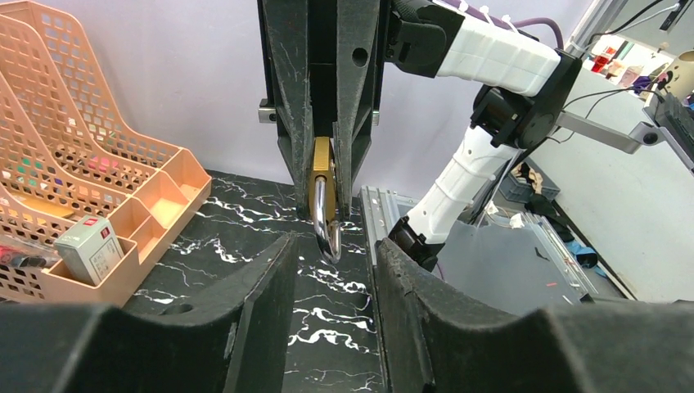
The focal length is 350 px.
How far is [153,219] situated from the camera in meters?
0.569

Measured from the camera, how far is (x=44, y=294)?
1.475 feet

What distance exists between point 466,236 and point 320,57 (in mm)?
767

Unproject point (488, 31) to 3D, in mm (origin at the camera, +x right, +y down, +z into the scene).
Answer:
(143, -163, 339)

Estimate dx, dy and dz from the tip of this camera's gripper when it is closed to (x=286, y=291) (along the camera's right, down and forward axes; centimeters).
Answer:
(-1.6, 1.3, -3.3)

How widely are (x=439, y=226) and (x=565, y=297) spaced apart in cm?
45.8

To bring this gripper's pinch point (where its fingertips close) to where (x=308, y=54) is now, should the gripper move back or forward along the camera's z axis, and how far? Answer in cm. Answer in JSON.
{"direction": "forward", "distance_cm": 2.8}

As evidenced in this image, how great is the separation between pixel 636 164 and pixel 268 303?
289.3 cm

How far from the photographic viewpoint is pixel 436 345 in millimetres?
56

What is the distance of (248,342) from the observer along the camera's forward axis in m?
0.071

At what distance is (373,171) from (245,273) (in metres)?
0.789

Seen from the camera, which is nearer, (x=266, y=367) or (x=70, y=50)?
(x=266, y=367)

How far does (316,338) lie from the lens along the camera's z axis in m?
0.551

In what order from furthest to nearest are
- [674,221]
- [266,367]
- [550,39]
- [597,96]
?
[597,96], [674,221], [550,39], [266,367]

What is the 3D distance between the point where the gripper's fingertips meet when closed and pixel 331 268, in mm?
534

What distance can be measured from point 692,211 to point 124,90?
2.671 meters

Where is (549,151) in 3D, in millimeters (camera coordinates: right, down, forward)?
(1747, -402, 2936)

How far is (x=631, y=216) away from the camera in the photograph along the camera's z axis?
2213mm

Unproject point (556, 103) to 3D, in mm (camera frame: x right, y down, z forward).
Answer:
(272, -121, 441)

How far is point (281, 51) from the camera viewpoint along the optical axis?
17.4cm

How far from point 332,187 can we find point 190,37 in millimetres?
637

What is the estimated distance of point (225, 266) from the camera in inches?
23.88

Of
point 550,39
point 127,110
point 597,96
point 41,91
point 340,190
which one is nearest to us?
point 340,190

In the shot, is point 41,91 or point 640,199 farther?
point 640,199

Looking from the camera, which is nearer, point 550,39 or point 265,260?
point 265,260

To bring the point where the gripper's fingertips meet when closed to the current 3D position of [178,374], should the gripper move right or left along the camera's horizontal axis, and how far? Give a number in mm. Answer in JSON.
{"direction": "left", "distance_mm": 20}

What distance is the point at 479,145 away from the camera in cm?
49.9
